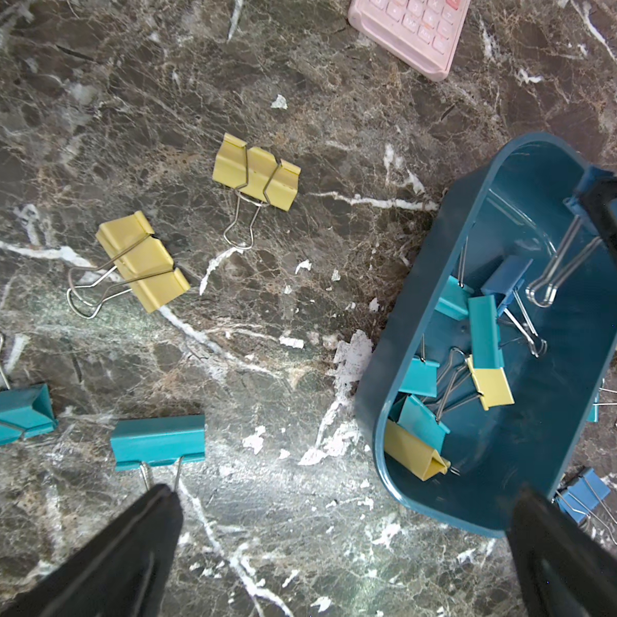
Counting sideways only, which of the yellow clip @ <406, 448> or the teal clip @ <153, 442> sits farther from the left side of the frame? -> the yellow clip
Which direction would be a mistaken instruction for sliding from the calculator @ <417, 29> over to the teal clip @ <153, 442> in this image, right or left? -> right
